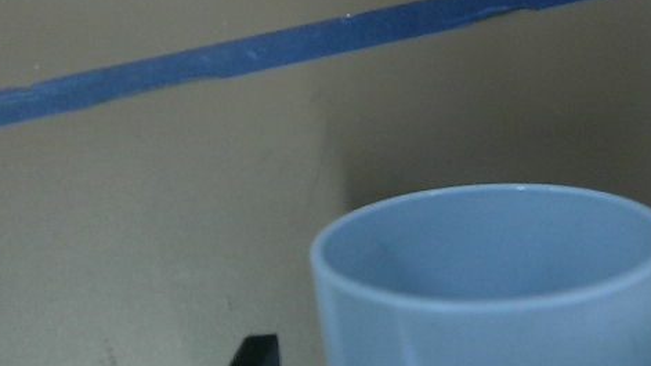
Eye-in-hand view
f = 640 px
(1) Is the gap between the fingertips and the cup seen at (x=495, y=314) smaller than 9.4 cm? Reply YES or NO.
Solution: YES
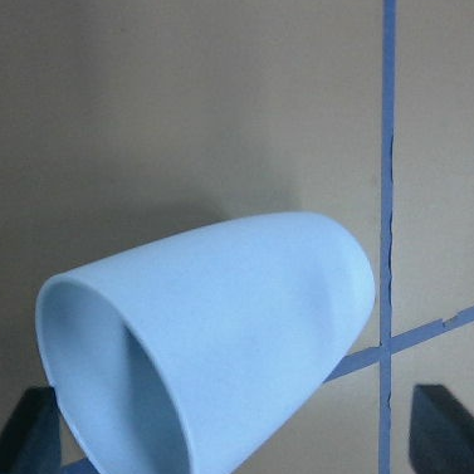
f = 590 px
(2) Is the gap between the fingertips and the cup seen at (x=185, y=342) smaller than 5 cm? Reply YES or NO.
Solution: YES
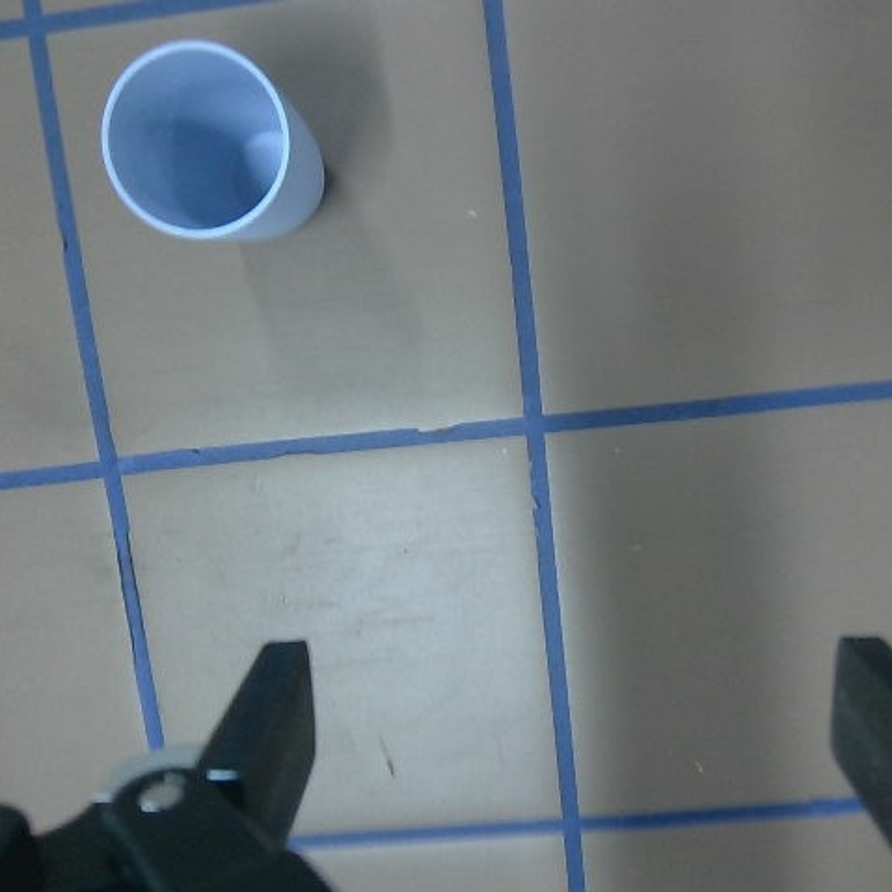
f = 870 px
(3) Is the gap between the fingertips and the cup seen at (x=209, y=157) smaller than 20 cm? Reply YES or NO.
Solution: NO
